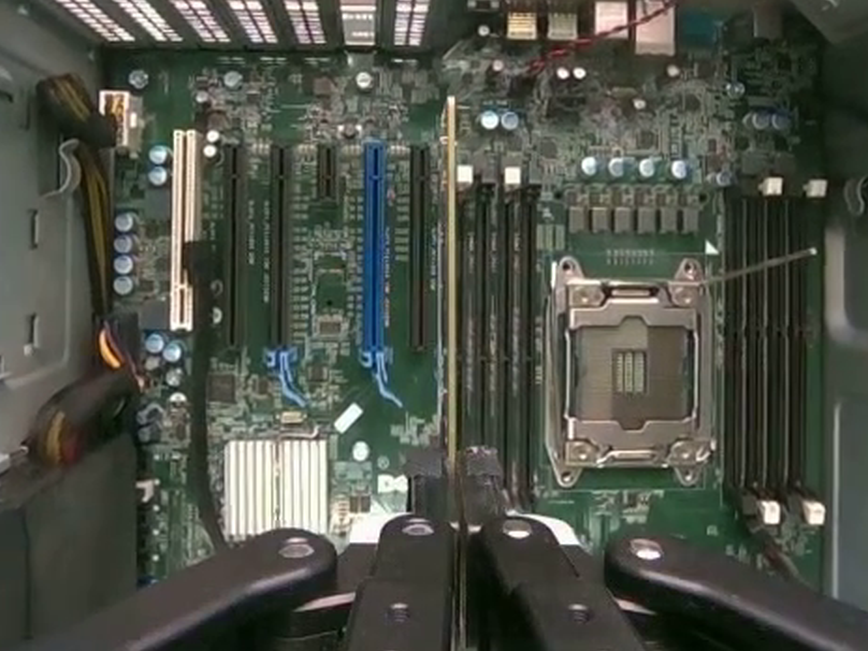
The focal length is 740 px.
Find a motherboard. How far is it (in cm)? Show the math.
Location: (481, 244)
Edge pixels: (116, 297), (817, 299)
Size in the image = √((817 − 116)² + (299 − 297)²) = 701 px
True size ≈ 31.8 cm
Distance = focal length × true size ÷ size in the image = 740 × 31.8 ÷ 701 = 33.6 cm
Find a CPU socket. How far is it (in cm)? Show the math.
Location: (627, 350)
Edge pixels: (628, 281), (628, 466)
Size in the image = 466 − 281 = 185 px
True size ≈ 8.2 cm
Distance = focal length × true size ÷ size in the image = 740 × 8.2 ÷ 185 = 32.8 cm
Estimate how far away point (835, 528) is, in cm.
32.9
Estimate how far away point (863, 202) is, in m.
0.315
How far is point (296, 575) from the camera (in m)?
0.094
